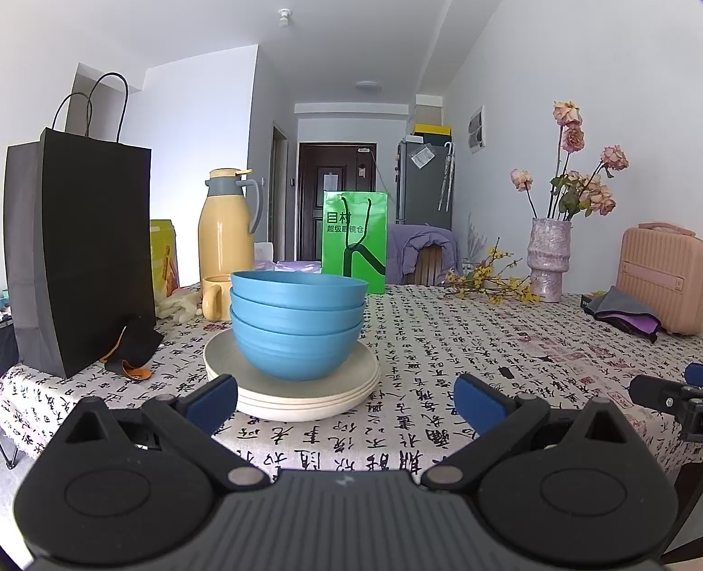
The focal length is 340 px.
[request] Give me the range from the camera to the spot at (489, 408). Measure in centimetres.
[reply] 10.2 centimetres
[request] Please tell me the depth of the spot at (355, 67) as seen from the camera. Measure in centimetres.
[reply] 326.2 centimetres
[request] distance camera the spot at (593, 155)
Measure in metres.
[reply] 1.039 metres
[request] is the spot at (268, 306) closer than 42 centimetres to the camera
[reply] Yep
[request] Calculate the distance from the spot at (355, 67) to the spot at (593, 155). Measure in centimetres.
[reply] 307.7 centimetres
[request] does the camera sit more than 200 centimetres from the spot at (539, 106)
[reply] Nope
